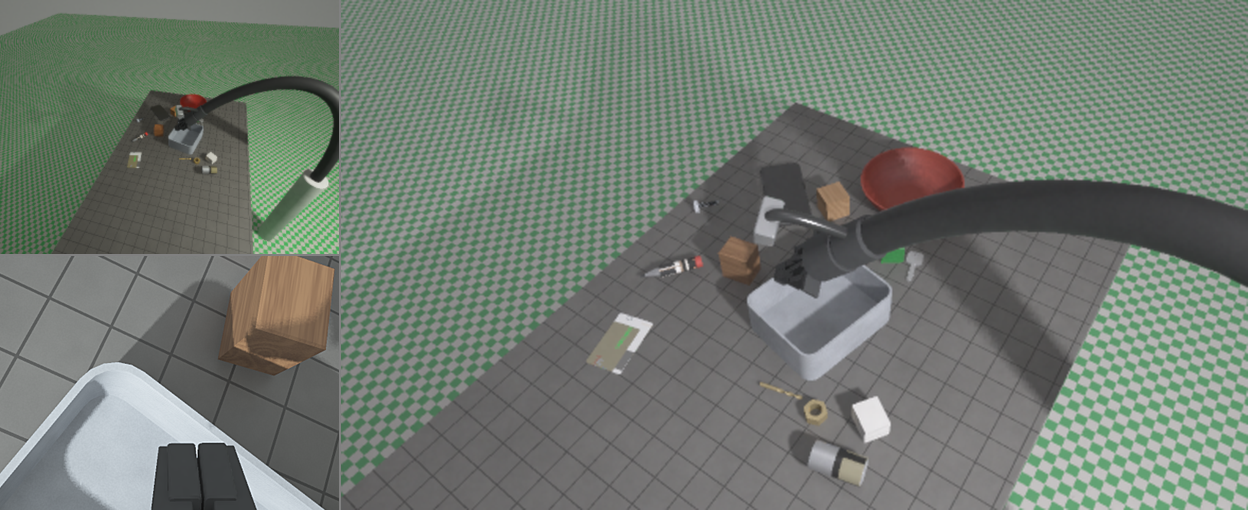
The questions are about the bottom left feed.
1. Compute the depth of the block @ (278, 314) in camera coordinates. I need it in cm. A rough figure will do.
It's about 18 centimeters away.
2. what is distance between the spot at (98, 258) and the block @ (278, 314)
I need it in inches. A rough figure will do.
Somewhere around 4 inches.
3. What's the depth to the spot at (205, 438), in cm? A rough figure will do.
Around 17 centimeters.
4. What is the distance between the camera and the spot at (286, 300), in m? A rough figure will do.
Roughly 0.18 meters.
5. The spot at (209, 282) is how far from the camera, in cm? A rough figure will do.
24 centimeters, roughly.
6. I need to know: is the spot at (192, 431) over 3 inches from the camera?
Yes.
